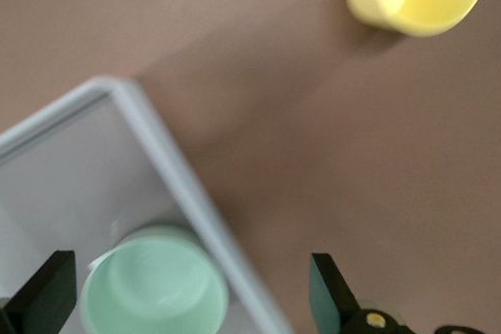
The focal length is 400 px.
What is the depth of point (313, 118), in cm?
35.8
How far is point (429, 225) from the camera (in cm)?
38.6
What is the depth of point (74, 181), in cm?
35.5
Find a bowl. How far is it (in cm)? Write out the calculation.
Position in the image: (155, 294)
Edge pixels: (84, 288), (227, 288)
Span in the image = 227 − 84 = 143 px
Real span ≈ 12.2 cm
Distance from the camera = focal length × real span ÷ span in the image = 400 × 12.2 ÷ 143 = 34.1 cm
